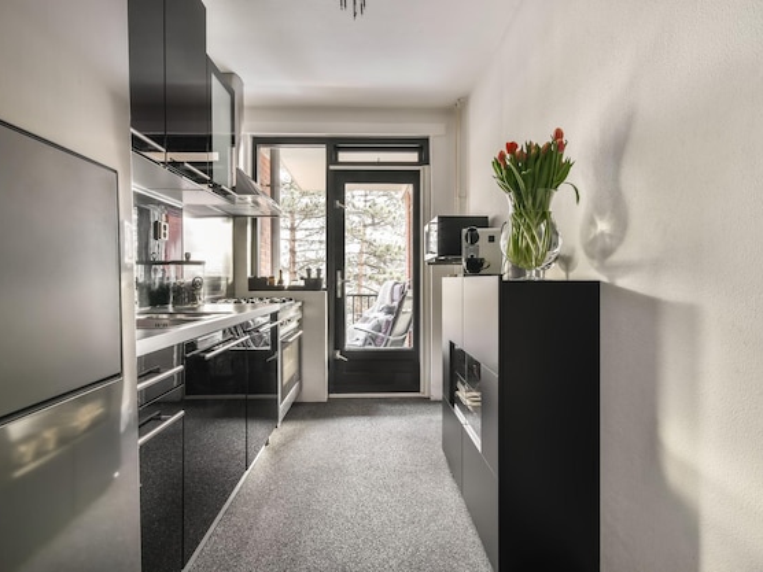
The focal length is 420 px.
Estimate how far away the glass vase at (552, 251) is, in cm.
159.5
